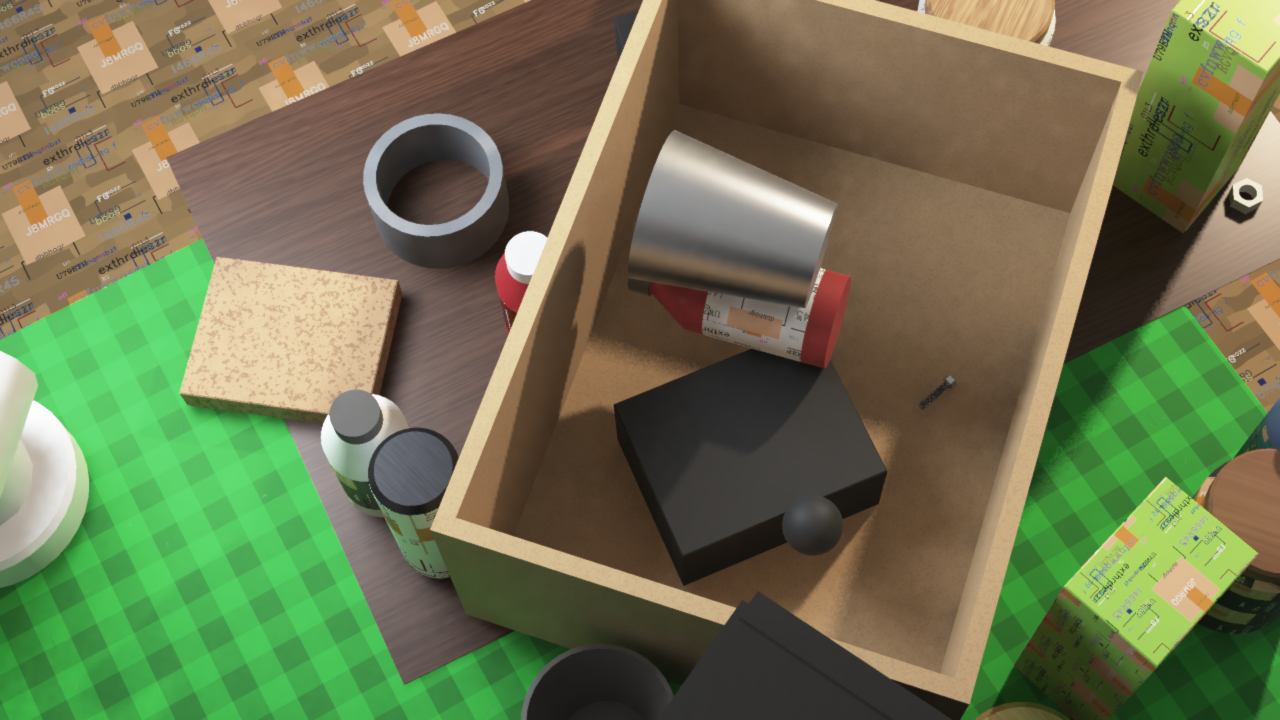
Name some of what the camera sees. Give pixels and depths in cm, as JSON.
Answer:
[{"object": "can", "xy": [413, 492], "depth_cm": 105.3}]

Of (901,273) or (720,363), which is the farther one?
(901,273)

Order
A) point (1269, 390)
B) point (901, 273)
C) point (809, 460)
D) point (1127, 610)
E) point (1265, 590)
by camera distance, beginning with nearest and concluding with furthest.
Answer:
point (1127, 610), point (1265, 590), point (809, 460), point (901, 273), point (1269, 390)

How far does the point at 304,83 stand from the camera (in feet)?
6.842

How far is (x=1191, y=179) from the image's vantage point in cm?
119.7

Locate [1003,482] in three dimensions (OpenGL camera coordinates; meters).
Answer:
(0.209, -0.070, -1.069)

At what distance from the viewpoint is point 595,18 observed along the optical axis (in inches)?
52.50

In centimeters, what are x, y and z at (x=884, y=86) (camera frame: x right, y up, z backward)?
(15.7, 17.6, -119.3)

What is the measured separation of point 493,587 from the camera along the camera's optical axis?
107.6cm

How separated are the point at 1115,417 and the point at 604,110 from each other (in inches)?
15.33

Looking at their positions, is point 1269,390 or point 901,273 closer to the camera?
point 901,273

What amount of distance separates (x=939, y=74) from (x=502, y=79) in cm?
32.5

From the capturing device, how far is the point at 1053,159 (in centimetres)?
120.4

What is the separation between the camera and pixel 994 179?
125.1 centimetres

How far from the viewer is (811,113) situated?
1253 millimetres

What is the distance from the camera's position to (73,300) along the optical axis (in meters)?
1.987

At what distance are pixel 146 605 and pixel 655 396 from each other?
13.70 inches

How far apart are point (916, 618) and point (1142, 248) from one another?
0.304m
